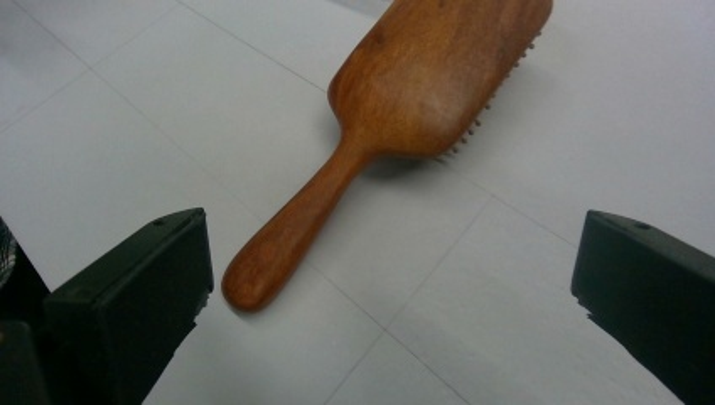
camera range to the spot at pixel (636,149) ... 0.203 metres
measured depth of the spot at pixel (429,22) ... 0.197 metres
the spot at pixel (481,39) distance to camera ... 0.189 metres
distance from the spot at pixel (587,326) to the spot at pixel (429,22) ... 0.171 metres
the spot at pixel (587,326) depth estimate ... 0.168 metres
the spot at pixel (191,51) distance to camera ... 0.286 metres
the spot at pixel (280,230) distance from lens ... 0.183 metres
